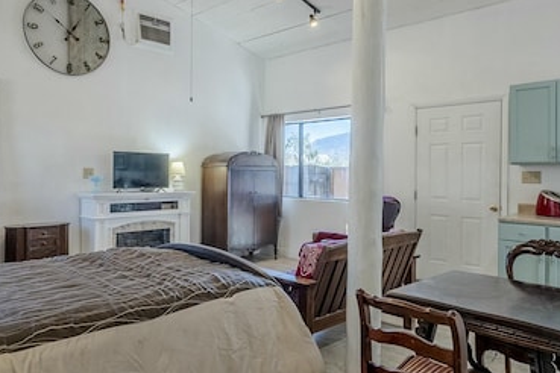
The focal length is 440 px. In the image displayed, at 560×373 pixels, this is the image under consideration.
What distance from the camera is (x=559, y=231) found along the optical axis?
4.03 meters

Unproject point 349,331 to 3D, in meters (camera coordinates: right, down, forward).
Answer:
(0.43, 0.91, 2.83)

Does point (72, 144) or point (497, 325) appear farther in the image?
point (72, 144)

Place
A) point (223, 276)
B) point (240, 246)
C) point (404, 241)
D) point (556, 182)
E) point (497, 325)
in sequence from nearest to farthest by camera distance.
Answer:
point (497, 325)
point (223, 276)
point (404, 241)
point (556, 182)
point (240, 246)

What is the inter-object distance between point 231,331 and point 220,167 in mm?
4320

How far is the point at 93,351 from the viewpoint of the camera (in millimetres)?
1731

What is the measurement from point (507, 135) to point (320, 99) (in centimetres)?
266

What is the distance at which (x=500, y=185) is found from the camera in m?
4.92

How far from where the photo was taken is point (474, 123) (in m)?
5.11

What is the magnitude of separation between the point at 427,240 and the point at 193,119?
370cm

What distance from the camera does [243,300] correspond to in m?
2.31

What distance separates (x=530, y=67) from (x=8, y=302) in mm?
5040

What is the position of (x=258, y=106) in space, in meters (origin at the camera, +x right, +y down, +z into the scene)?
(-0.38, -1.37, 7.48)

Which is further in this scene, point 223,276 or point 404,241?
point 404,241

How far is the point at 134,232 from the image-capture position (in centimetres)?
559

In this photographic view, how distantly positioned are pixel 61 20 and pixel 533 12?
209 inches

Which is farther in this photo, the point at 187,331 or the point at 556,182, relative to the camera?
the point at 556,182

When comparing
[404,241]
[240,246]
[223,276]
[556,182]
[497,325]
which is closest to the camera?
[497,325]

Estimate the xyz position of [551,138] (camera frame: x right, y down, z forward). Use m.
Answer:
(2.61, -0.47, 4.35)

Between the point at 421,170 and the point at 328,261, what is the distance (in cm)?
287

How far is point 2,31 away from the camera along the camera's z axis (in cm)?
471

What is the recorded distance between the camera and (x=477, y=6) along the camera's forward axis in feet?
16.3

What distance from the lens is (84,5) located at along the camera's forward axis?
5.31 m
